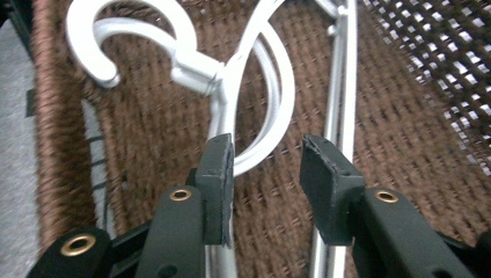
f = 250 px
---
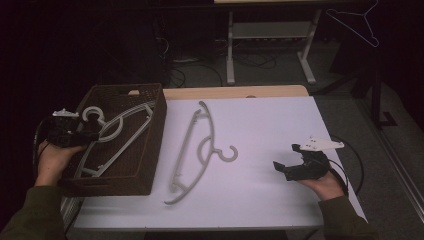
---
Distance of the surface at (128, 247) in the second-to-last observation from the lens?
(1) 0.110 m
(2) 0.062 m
2
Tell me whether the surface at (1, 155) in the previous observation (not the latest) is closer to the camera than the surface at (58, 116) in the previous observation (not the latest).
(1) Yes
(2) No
2
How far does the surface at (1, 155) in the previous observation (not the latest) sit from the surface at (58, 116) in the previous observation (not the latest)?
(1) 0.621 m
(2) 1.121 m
2
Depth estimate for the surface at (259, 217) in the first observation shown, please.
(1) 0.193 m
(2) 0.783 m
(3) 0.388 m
1
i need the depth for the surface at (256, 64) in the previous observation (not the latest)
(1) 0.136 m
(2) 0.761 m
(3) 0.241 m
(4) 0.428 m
3
